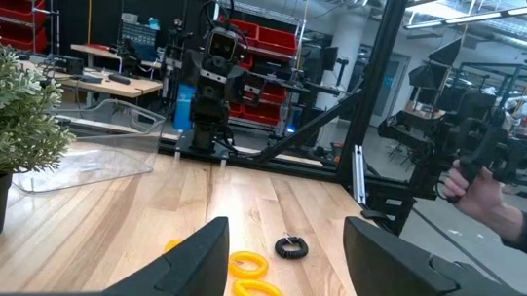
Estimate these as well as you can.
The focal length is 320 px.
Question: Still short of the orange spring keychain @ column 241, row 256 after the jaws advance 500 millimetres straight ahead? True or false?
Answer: false

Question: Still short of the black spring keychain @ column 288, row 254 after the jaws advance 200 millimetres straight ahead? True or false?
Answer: true

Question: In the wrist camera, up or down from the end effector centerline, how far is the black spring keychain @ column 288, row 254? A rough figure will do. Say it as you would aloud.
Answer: one hundred ninety-nine millimetres down

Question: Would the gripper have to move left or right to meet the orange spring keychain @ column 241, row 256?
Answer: left

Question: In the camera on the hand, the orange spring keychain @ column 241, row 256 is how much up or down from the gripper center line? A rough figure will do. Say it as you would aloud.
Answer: one hundred eighty-seven millimetres down

